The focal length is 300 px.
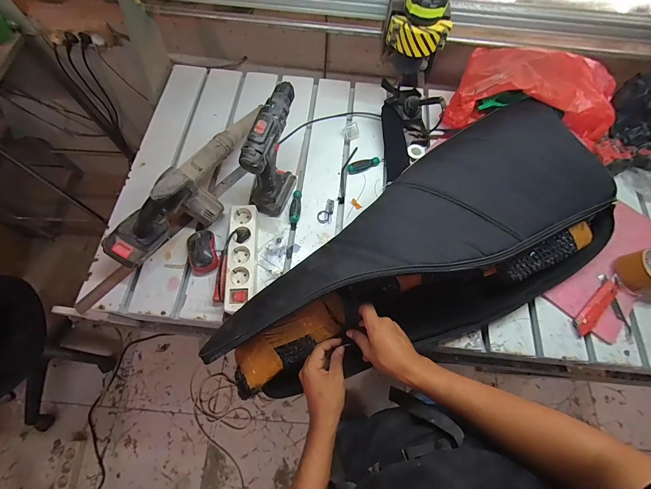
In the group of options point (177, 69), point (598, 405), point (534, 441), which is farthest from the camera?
point (598, 405)

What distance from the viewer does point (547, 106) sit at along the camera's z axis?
2.146 feet

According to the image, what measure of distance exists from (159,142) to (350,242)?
56.5 centimetres

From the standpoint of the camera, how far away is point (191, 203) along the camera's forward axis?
1.985 feet

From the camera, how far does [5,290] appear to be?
958 mm

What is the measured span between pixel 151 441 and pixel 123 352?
38.3 centimetres

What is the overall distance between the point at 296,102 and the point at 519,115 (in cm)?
53.7

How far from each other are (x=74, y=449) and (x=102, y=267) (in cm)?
104.7

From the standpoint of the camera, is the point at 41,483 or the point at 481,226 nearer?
the point at 481,226

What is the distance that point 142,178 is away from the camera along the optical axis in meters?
0.69

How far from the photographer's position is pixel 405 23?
0.56 metres

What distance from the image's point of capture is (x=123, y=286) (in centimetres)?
61.0

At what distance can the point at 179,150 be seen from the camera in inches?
28.13

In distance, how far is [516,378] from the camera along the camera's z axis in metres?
1.30

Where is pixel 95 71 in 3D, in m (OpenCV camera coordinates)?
(-0.792, -0.596, 1.028)

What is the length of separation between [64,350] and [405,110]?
1527mm

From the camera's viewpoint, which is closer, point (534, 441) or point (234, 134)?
point (534, 441)

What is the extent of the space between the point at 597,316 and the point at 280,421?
1.12m

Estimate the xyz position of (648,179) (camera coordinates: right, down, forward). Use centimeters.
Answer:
(76.0, -15.3, 70.1)

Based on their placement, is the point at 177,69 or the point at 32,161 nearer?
the point at 177,69

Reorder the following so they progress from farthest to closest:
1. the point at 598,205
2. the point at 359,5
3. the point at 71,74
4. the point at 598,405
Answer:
the point at 598,405, the point at 71,74, the point at 359,5, the point at 598,205

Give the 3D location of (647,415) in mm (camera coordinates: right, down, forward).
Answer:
(1329, 704, 1229)

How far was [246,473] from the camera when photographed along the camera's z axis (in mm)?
1156
